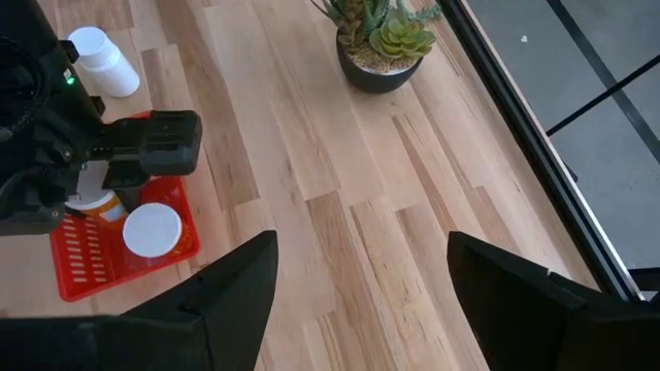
- Vector, fingertips to the potted plant, camera axes x right, y down, z forward, centimeters.
= [4.4, -17.3, 24.6]
